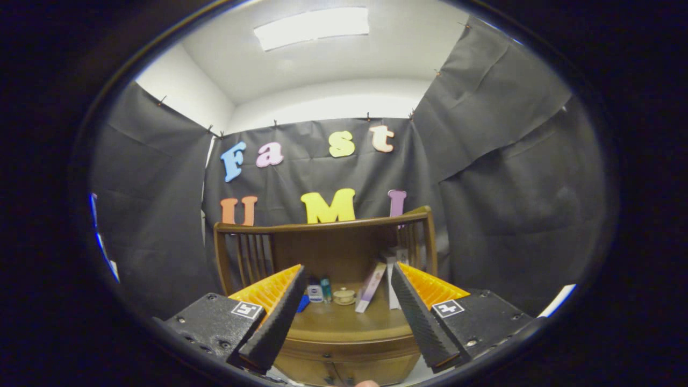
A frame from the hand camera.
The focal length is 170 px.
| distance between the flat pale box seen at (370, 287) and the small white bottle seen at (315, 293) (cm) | 25.6 |
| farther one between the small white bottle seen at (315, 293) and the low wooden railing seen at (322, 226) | small white bottle |
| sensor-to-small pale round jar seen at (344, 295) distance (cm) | 55.0 |
